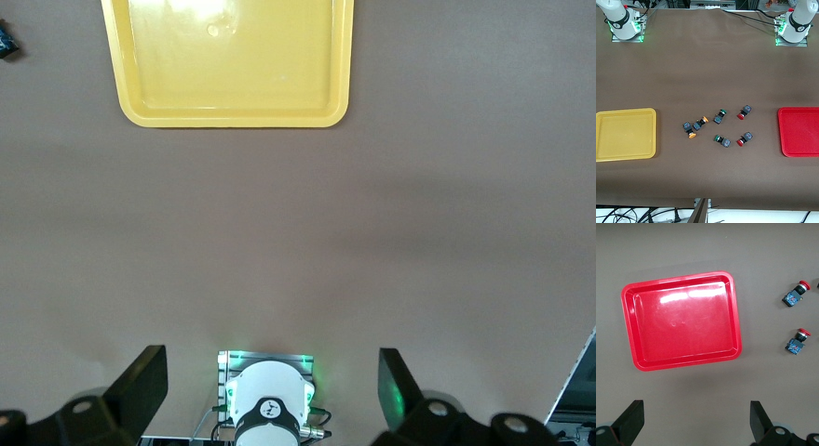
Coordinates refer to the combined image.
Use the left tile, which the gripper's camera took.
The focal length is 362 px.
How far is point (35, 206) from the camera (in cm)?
60.7
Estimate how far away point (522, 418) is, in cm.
9.7
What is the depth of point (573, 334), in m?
0.75
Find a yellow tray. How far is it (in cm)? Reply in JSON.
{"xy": [232, 119], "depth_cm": 53.7}
